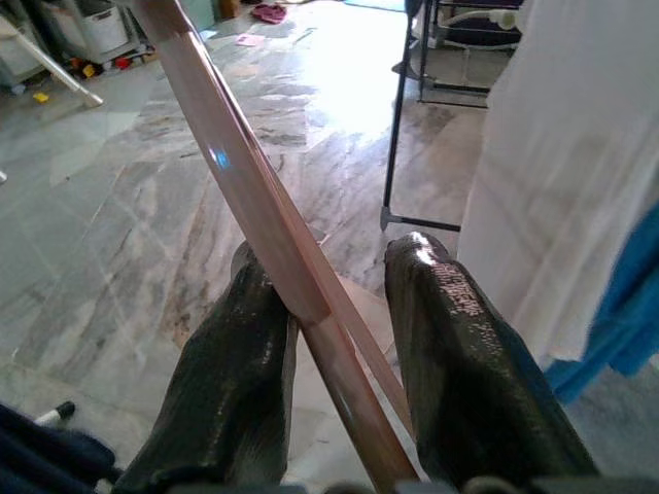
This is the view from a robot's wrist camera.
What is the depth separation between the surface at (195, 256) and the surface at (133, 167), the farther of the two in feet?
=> 1 foot
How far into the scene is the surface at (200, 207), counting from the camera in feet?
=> 4 feet
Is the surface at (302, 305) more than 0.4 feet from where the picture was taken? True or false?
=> False
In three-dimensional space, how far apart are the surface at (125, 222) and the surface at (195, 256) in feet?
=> 1 foot
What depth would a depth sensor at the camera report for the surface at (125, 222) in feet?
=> 4 feet
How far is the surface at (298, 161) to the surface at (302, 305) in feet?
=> 4 feet
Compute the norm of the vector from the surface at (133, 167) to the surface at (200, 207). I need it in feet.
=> 1 foot
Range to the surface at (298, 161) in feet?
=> 4 feet
